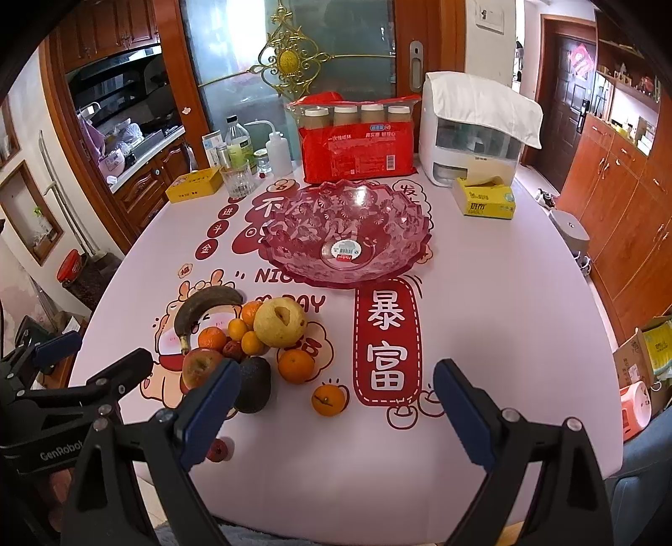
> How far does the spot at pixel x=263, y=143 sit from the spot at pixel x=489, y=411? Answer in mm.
Close to 812 mm.
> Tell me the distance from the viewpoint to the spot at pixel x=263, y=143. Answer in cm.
That's 66.1 cm.
